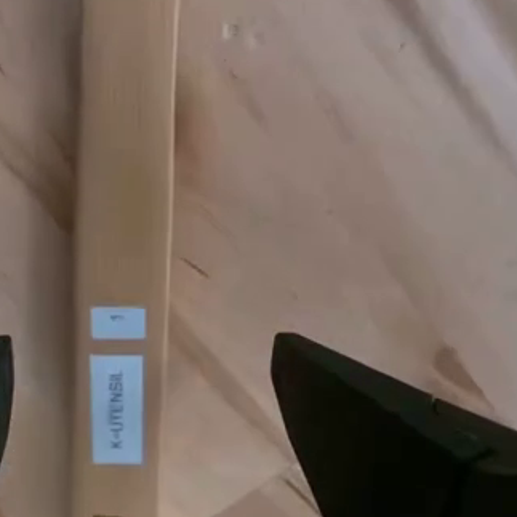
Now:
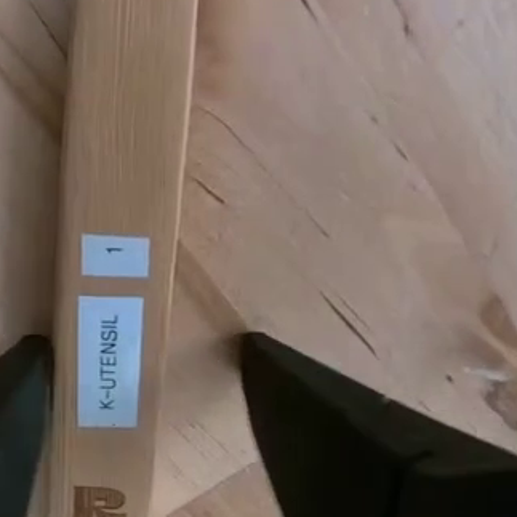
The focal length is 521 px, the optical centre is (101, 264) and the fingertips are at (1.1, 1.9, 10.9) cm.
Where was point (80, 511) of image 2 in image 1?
out of view
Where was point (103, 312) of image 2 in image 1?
[110, 368]
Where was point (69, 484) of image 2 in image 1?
[88, 514]
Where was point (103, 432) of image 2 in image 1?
[114, 468]
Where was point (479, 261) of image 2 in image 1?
[428, 317]
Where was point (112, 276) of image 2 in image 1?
[116, 338]
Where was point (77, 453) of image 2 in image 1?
[93, 487]
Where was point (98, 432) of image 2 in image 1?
[110, 468]
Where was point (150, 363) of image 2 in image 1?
[151, 408]
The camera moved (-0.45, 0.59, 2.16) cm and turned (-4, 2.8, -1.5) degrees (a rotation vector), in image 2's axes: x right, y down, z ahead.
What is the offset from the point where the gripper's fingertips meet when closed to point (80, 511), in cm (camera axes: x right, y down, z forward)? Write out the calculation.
Match in image 1: out of view, so can't triangulate
Depth by eye ≈ 10.8 cm
Right of the camera = (x − centre x) × depth / focal length = (80 − 101) × 10.8 / 521 = -0.4 cm
Down from the camera = (y − centre y) × depth / focal length = (511 − 264) × 10.8 / 521 = 5.1 cm
From the fingertips = (right, down, depth) − fingertips = (-0.4, 5.1, 10.8) − (1.1, 1.9, 10.9) = (-1.5, 3.2, -0.1) cm
Between the fingers? no
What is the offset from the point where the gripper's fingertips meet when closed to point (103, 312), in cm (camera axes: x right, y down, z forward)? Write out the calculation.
Match in image 1: (110, 368)
Lens distortion: small
Corrected for the turn = (110, 368) rotated by (4, -2.8, 1.5) degrees = (82, 331)
Parallax in x = 82 − 103 = -21 px
Pixels from centre = 82 − 101 = -19 px
Depth = (focal length × move right − pixels from centre × move ahead) / parallax = (521 × (-0.45) − (-19) × 2.16) / (-21) = (-234.45 − (-41.04)) / (-21) = -193.41 / (-21) = 9.2 cm
Right of the camera = (x − centre x) × depth / focal length = (103 − 101) × 9.2 / 521 = 0.0 cm
Down from the camera = (y − centre y) × depth / focal length = (312 − 264) × 9.2 / 521 = 0.8 cm
From the fingertips = (right, down, depth) − fingertips = (0.0, 0.8, 9.2) − (1.1, 1.9, 10.9) = (-1.1, -1.1, -1.7) cm
Between the fingers? maybe
